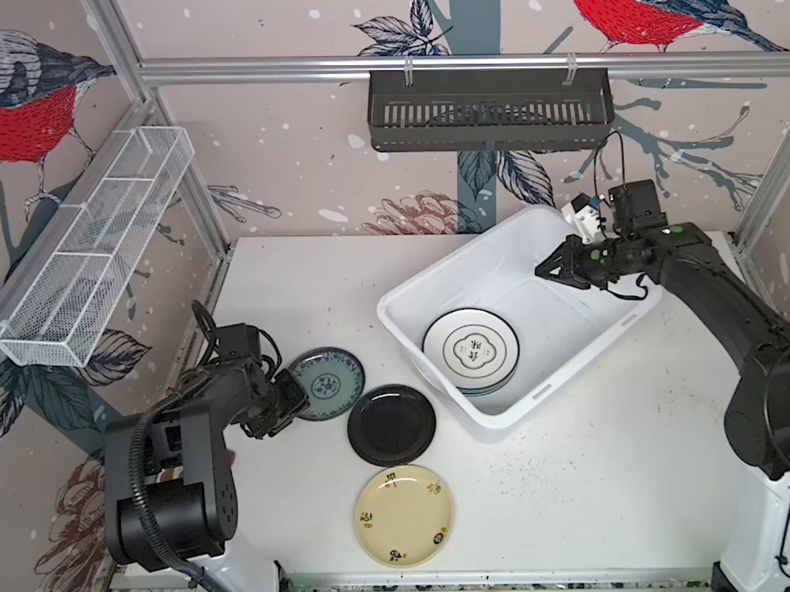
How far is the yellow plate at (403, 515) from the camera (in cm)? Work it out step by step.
Actual size: about 15.5 cm
Endpoints: (353, 515), (453, 515)
Size in the image = 453 - 353 = 100 px
Focal length: about 550 px
Depth = focal length * actual size / size in the image = 550 * 15.5 / 100 = 85.2 cm
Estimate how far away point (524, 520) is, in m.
0.850
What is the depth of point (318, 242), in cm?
123.0
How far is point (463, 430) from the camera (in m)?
0.943
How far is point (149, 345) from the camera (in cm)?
101.2
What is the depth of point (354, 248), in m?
1.244
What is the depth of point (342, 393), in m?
0.990
